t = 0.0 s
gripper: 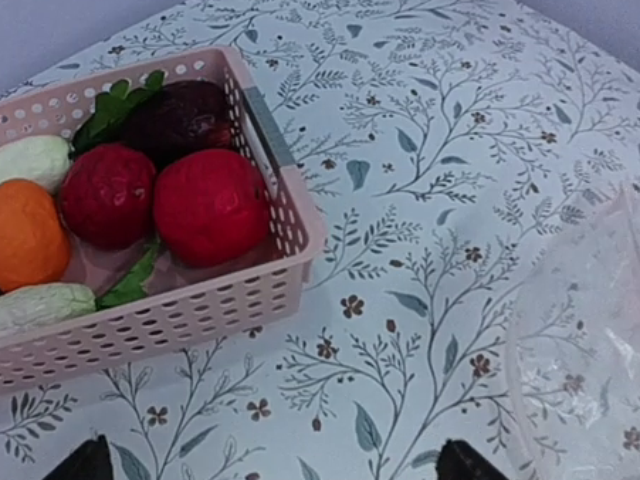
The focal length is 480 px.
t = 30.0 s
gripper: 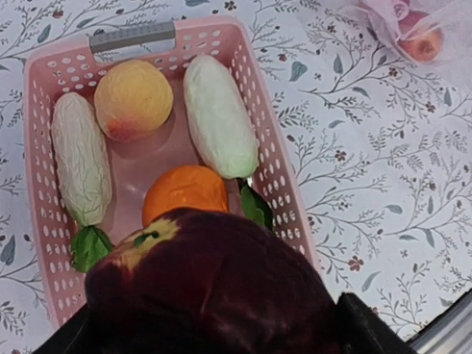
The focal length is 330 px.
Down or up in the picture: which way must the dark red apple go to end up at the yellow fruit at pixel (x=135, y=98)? up
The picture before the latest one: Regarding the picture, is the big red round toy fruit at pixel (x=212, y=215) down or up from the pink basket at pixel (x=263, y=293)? up
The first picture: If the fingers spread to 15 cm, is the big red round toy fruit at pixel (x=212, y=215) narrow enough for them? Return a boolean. true
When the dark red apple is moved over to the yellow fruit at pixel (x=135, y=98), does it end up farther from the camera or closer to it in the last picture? farther
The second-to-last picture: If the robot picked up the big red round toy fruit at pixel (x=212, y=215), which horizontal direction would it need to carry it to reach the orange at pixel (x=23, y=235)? left
